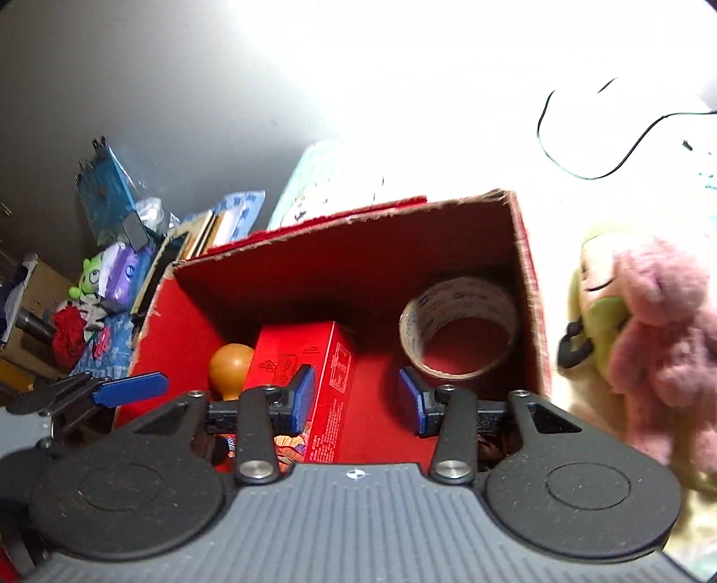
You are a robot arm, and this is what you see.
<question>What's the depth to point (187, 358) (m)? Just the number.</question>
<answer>0.283</answer>
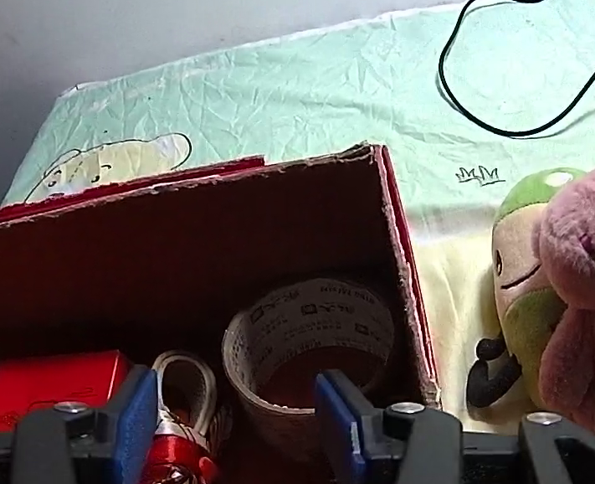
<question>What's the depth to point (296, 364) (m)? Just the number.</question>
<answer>0.338</answer>
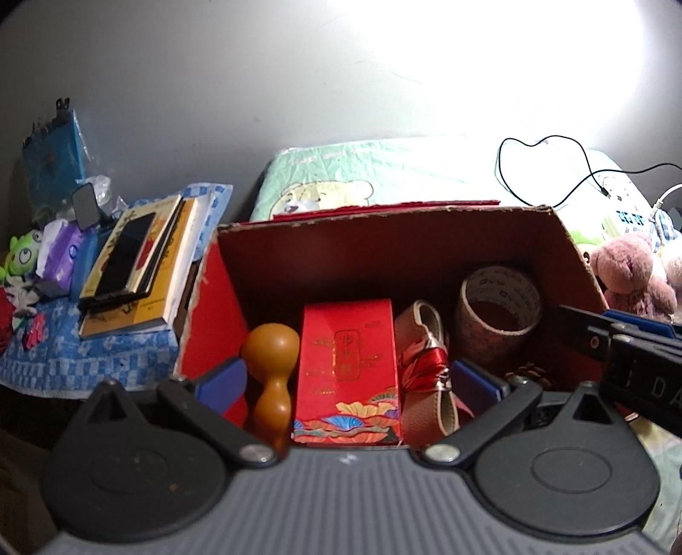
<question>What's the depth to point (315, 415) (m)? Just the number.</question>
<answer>0.225</answer>
